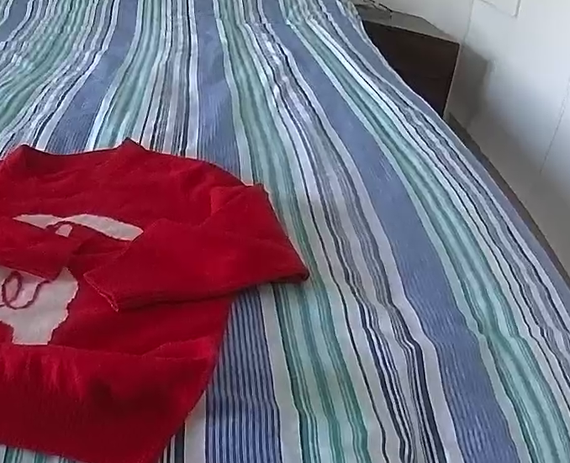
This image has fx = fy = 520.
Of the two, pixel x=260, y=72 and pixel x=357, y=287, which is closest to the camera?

pixel x=357, y=287

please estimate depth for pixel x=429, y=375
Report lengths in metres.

0.41

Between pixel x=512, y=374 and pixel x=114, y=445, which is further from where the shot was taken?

pixel x=512, y=374

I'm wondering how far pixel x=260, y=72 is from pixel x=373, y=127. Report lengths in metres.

0.27

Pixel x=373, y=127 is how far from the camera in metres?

0.78

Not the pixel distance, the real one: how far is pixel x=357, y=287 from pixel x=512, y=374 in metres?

0.17

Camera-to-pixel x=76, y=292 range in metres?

0.41

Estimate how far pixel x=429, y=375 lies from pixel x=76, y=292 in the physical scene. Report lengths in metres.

0.31

